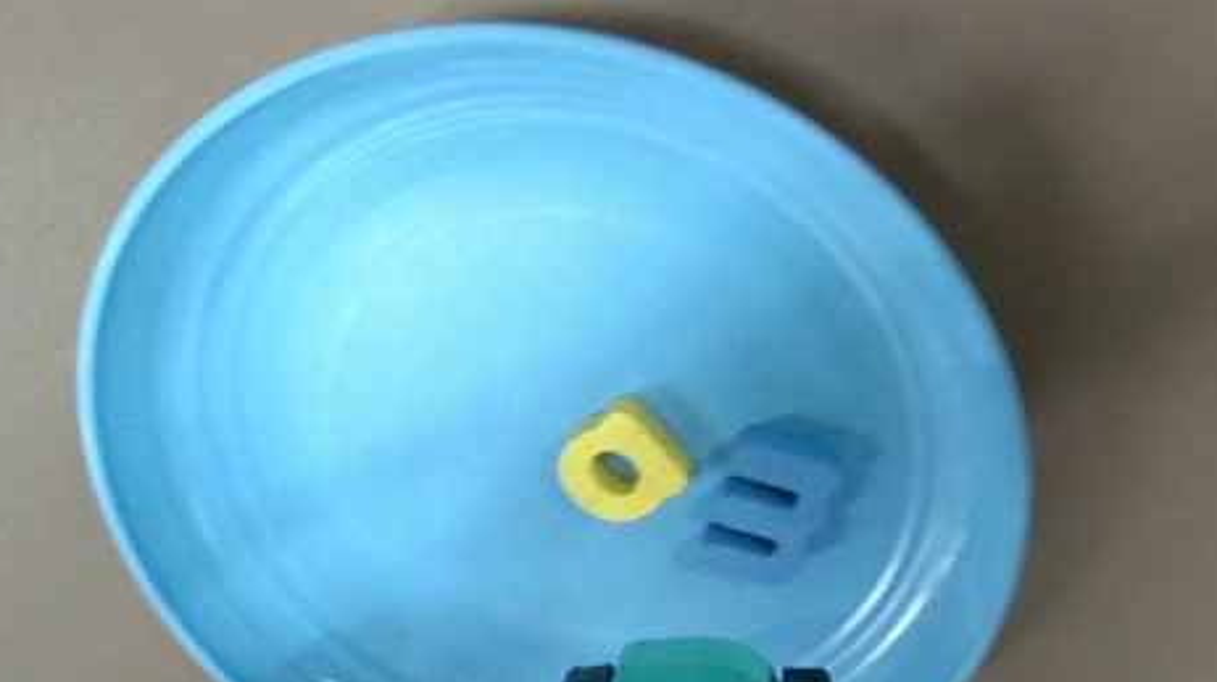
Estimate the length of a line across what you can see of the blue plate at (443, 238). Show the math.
True size ≈ 18.8 cm
Edges: (84, 439), (1009, 369)
Apparent size = √((1009 − 84)² + (439 − 369)²) = 928 px
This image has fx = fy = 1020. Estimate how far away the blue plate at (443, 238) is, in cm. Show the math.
Distance from the camera = focal length × true size ÷ apparent size = 1020 × 18.8 ÷ 928 = 20.7 cm
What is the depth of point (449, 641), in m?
0.25
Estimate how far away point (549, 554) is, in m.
0.24
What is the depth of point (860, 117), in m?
0.20
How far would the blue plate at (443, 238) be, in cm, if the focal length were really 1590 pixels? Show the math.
Distance from the camera = focal length × true size ÷ apparent size = 1590 × 18.8 ÷ 928 = 32.2 cm
